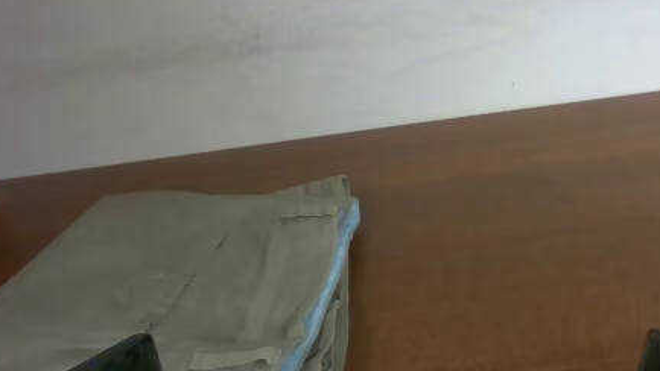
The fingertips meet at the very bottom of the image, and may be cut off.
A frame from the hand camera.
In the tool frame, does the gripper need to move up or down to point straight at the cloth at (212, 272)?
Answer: down
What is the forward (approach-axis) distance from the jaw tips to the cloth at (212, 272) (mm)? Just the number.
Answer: 236
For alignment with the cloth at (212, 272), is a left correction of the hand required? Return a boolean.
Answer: True
